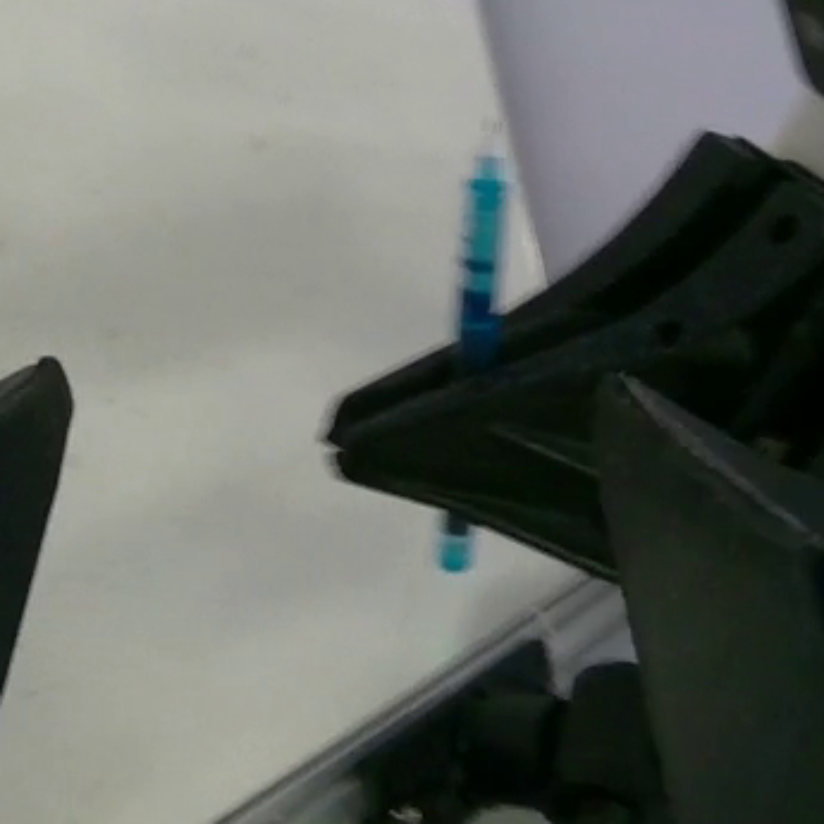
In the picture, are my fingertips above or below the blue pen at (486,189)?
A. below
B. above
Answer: A. below
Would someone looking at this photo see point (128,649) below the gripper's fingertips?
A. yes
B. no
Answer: A. yes
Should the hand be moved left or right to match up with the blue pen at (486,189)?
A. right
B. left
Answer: A. right
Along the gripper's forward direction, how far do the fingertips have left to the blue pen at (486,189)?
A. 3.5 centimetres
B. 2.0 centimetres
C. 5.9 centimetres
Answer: C. 5.9 centimetres
